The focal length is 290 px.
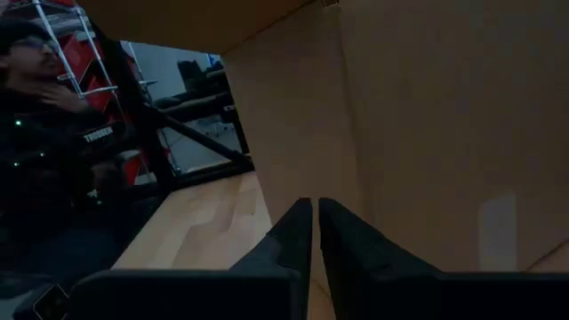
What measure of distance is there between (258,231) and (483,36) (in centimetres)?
41.1

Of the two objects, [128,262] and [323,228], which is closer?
[323,228]

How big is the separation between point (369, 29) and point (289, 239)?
4.55 inches

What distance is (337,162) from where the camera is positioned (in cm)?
17.1

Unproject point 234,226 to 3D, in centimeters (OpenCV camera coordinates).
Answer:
(-9.3, 11.9, 52.8)

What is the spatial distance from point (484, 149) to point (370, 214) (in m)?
0.10

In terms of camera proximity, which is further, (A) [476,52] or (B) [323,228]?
(A) [476,52]

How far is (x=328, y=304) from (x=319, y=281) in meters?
0.03

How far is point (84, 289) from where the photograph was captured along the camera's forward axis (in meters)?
0.03

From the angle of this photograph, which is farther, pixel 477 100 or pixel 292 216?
pixel 477 100

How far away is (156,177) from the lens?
0.78m

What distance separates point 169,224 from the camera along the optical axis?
602mm

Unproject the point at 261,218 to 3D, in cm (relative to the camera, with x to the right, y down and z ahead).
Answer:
(-4.3, 10.5, 53.4)

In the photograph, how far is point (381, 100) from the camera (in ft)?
0.50

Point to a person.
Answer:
(44, 133)

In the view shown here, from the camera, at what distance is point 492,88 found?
181 millimetres

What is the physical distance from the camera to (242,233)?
0.50 metres

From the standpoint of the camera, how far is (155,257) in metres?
0.49
